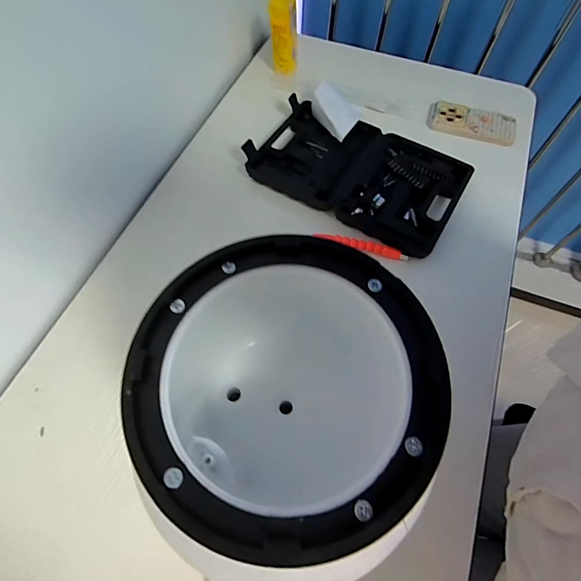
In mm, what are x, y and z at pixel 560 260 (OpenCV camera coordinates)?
(979, -110, 1321)

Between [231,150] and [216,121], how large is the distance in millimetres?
68

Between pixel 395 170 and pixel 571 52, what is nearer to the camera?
pixel 395 170

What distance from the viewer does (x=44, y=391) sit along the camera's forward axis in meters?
0.47

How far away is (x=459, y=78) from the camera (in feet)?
2.62

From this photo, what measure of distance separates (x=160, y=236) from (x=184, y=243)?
0.04 meters

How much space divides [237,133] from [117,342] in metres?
0.44

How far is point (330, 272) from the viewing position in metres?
0.18

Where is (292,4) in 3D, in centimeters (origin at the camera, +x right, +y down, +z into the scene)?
(0.4, -54.3, 69.2)

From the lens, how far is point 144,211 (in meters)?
0.56

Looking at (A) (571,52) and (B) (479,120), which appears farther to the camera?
(A) (571,52)

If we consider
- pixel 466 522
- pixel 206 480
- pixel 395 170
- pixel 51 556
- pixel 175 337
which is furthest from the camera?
pixel 395 170

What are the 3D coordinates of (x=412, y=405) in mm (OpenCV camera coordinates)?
(51, 48, 151)

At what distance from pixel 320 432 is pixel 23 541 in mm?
397

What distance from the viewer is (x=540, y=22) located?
2.565 feet

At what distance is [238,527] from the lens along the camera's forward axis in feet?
0.42

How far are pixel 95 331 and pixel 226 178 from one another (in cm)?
32.2

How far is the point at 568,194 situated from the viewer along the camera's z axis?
1134 mm

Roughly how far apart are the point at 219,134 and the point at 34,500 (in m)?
0.61

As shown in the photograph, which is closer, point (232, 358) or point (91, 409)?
point (232, 358)

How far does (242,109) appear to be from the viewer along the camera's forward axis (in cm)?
69.2

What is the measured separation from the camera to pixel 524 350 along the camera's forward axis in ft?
4.51

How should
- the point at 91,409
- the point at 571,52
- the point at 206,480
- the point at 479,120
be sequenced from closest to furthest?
the point at 206,480, the point at 91,409, the point at 479,120, the point at 571,52
